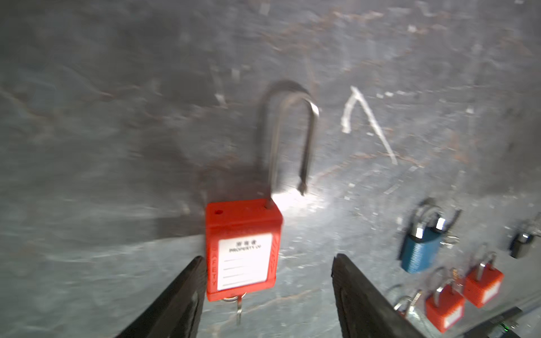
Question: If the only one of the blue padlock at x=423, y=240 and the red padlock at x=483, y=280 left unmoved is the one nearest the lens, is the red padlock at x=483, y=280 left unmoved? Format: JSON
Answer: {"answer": "no"}

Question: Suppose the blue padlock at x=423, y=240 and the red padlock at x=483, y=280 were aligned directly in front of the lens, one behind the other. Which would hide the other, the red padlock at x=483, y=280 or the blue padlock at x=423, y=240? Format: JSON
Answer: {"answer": "the blue padlock"}

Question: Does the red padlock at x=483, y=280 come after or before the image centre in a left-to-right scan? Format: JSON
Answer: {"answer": "after"}

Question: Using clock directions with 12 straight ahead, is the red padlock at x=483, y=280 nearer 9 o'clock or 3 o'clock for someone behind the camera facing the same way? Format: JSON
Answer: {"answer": "3 o'clock"}

